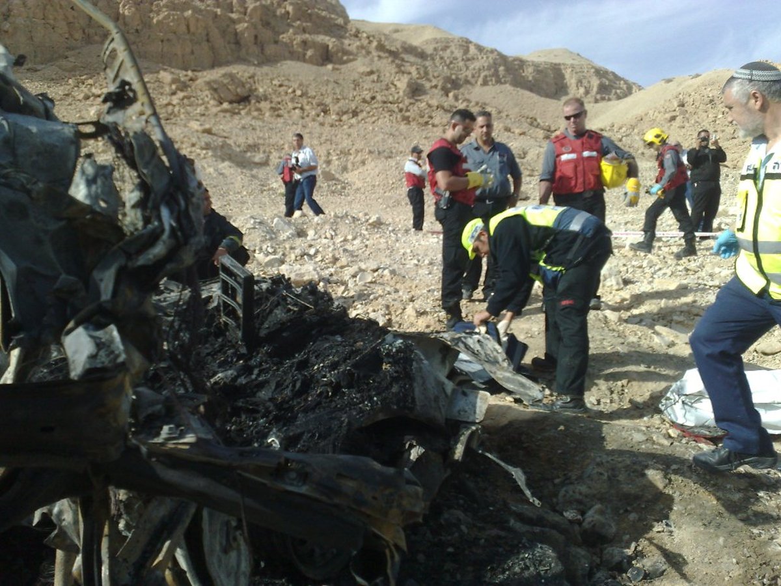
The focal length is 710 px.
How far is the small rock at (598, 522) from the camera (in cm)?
355.1
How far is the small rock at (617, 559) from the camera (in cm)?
337.3
